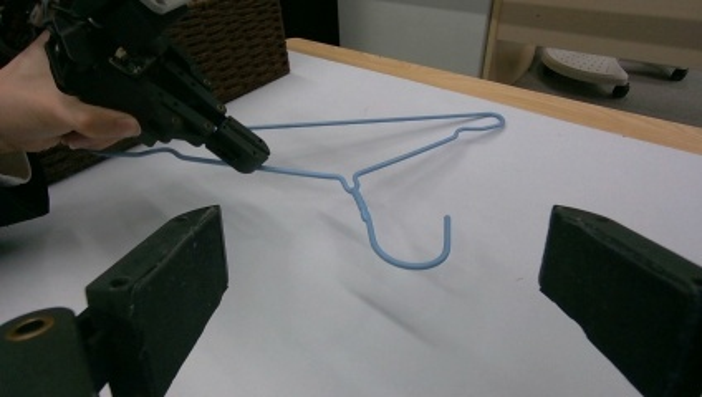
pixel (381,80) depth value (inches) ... 19.2
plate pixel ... not in frame
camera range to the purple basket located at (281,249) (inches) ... not in view
